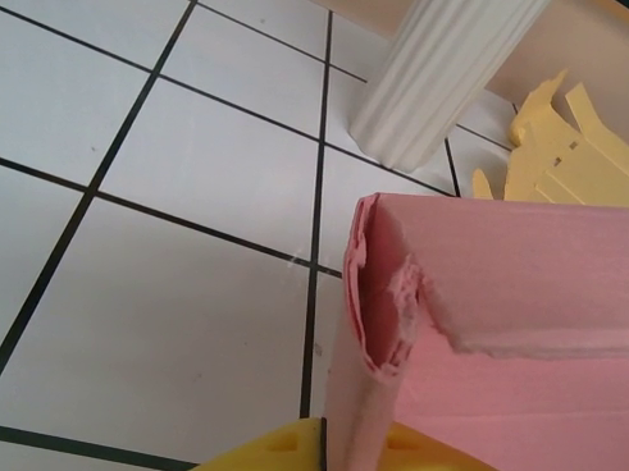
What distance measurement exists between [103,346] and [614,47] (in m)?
0.535

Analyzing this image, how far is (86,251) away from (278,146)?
0.417 feet

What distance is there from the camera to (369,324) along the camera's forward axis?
64mm

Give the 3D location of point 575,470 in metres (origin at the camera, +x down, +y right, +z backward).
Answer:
(0.065, 0.072, -0.133)

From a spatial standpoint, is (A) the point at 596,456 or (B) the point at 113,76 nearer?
(A) the point at 596,456

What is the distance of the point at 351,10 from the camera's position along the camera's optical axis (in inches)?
18.92

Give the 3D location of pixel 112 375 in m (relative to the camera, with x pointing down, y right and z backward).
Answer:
(0.046, -0.066, -0.164)

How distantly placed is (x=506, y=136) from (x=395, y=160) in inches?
6.81

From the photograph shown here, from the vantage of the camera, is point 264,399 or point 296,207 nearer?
point 264,399

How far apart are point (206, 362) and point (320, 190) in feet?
0.408

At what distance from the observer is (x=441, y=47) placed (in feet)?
0.868

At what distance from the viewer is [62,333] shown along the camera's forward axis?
0.548 feet

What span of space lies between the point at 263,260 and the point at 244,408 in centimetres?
7.0

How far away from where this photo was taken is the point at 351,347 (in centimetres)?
6.2

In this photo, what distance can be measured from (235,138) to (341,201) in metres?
0.066

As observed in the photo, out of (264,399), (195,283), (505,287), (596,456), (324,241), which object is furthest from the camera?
(324,241)

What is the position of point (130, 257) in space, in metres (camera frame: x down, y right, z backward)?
(0.009, -0.071, -0.197)

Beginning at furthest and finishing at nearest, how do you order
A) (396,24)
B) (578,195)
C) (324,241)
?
(396,24) > (578,195) > (324,241)

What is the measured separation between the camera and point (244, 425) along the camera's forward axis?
17.1cm

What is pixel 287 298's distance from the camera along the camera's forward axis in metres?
0.216

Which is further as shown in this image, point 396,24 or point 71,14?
point 396,24

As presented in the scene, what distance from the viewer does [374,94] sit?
30.2 centimetres

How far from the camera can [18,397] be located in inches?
5.87
